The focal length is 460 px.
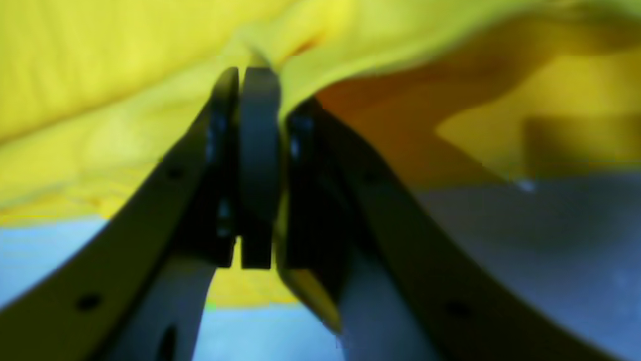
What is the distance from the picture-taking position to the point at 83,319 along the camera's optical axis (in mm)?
54

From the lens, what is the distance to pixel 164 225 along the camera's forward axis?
0.232 feet

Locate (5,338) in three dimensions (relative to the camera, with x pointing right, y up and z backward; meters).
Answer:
(-0.036, -0.018, -0.050)

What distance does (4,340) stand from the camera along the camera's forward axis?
5.0 cm

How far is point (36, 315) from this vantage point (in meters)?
0.054

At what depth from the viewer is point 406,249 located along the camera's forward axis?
0.070 metres

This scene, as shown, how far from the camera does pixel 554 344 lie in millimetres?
57

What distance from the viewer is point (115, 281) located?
60mm

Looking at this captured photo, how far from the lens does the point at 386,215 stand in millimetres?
76

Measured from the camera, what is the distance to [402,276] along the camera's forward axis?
0.213 feet
